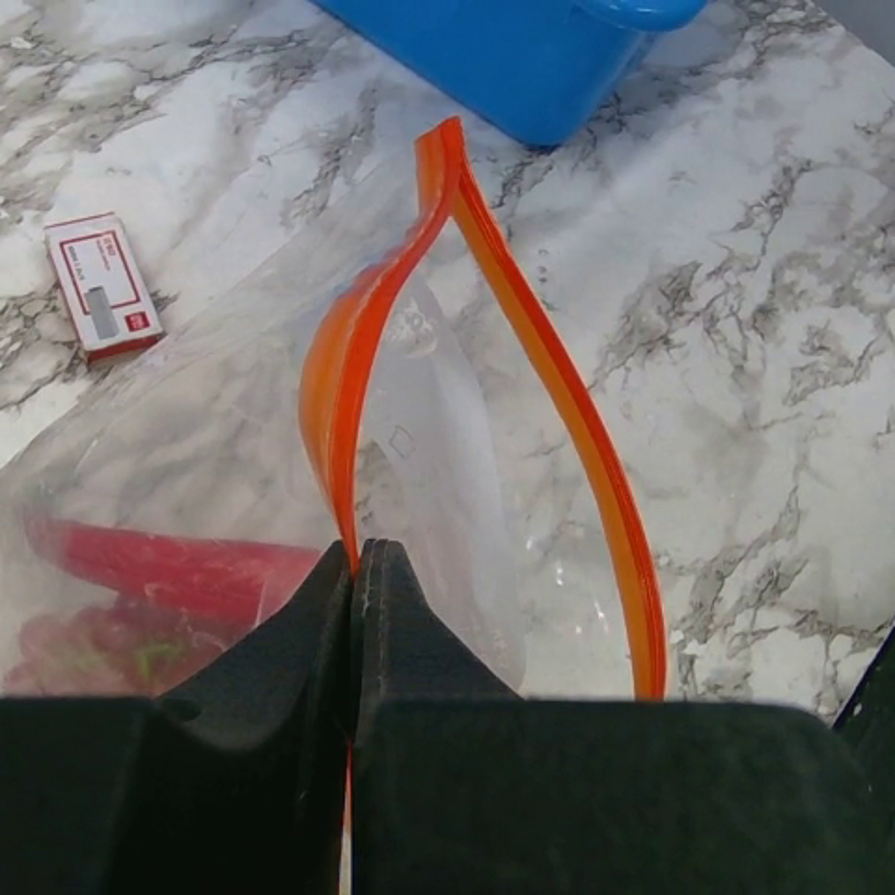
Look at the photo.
[request] Planning a pinch grasp on the small red-and-white card: how wide is it? In mm, please.
[reply] 38
[request] Tell me the distance between the camera and the small red-and-white card. In mm, please.
[reply] 380
